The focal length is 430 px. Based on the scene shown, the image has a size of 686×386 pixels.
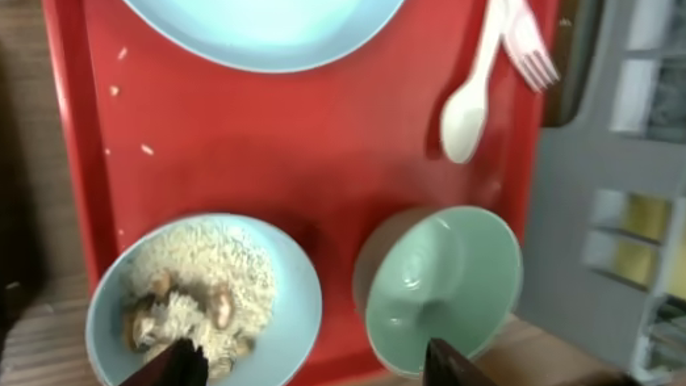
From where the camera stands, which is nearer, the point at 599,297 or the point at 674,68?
the point at 674,68

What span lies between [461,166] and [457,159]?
1.7cm

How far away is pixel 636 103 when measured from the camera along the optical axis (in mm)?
280

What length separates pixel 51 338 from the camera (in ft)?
0.73

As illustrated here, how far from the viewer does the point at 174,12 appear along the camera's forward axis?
0.21m

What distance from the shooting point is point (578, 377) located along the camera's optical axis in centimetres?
43.9

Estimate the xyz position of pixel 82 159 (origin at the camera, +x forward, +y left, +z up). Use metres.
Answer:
(0.200, 0.128, 0.016)

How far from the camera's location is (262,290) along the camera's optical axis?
256mm

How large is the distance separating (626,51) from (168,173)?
28.8 cm

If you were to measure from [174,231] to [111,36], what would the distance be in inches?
4.05

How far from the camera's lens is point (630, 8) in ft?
0.91

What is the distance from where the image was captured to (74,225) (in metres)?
0.22

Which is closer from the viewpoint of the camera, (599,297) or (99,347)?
(99,347)

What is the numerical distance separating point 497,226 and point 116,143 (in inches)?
9.17

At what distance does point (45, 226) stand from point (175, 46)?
0.380 ft

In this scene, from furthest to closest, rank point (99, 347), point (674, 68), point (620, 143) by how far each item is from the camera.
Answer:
point (620, 143), point (674, 68), point (99, 347)

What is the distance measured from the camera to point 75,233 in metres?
0.22

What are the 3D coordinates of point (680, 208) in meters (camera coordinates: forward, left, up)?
(0.261, -0.198, -0.009)

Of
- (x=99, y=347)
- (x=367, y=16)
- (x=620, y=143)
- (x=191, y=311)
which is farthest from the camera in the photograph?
(x=620, y=143)

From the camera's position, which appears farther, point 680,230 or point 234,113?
point 680,230

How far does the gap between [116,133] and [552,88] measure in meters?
0.30

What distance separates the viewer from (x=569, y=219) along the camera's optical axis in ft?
1.06

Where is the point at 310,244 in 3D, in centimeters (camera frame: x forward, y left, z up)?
(27.7, 2.1, -3.4)
